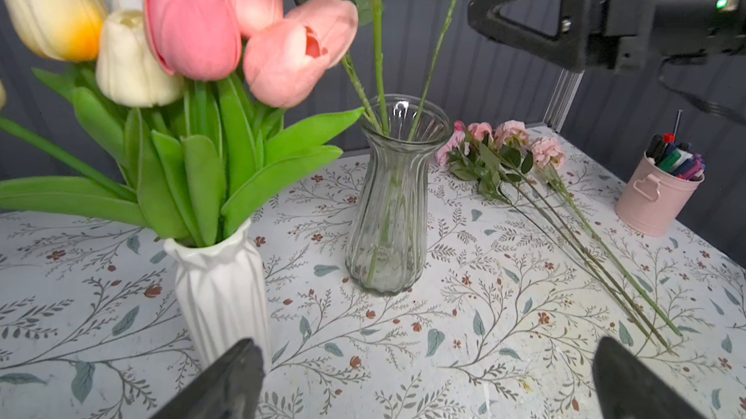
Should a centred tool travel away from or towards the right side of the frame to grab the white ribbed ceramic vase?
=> away from
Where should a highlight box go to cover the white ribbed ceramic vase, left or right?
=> left
